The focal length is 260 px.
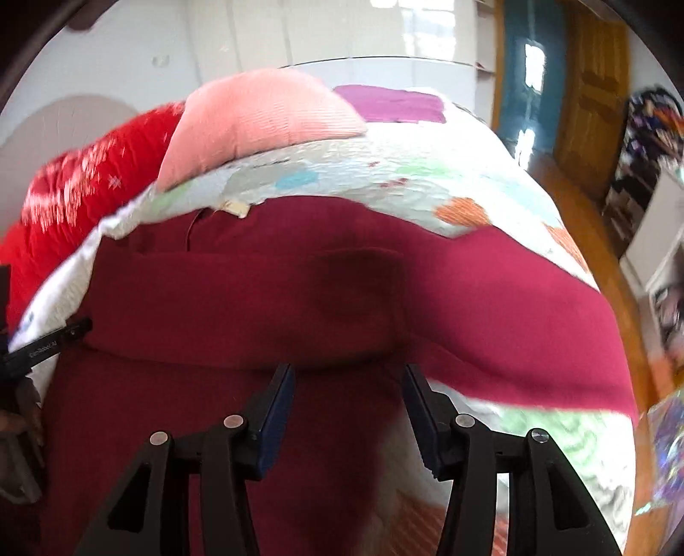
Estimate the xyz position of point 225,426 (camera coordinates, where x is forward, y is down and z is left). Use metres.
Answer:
(0.071, 0.039, 0.037)

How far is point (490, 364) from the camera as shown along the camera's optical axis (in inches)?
5.22

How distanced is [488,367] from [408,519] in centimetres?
9.3

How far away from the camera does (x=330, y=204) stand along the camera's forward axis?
0.830ft

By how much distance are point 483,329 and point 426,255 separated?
67 mm

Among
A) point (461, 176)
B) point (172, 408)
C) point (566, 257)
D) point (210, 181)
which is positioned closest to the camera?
point (172, 408)

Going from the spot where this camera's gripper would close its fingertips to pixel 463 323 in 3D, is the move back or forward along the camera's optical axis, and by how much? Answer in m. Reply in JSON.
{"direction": "forward", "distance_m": 0.022}

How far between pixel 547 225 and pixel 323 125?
15.58 inches

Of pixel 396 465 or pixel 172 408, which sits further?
pixel 172 408

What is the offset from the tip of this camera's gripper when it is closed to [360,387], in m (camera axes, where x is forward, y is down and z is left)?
(0.009, 0.009, -0.008)

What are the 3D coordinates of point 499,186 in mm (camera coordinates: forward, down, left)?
(273, -151, -201)

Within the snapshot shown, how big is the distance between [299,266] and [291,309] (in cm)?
3.9

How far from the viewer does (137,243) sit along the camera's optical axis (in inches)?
10.54

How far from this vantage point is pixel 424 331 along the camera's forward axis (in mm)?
151

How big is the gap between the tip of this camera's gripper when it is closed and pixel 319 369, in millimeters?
23

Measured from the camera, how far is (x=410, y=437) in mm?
123

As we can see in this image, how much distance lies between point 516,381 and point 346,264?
13.4cm

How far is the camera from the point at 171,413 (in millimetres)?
134

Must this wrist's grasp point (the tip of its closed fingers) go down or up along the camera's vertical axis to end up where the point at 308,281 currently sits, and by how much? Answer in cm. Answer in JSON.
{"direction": "up", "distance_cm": 5.2}

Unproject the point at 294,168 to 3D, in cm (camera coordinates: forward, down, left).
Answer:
(35.0, -19.9, 7.2)

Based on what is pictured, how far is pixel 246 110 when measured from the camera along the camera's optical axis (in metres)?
0.355

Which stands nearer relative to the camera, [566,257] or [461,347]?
[461,347]

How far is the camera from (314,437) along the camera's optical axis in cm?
12.3

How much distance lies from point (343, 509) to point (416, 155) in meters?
0.421

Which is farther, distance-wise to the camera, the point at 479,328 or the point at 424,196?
the point at 424,196

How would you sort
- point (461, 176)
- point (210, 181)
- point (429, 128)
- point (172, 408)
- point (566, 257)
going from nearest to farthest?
point (172, 408) → point (566, 257) → point (461, 176) → point (210, 181) → point (429, 128)

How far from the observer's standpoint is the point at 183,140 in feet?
1.167
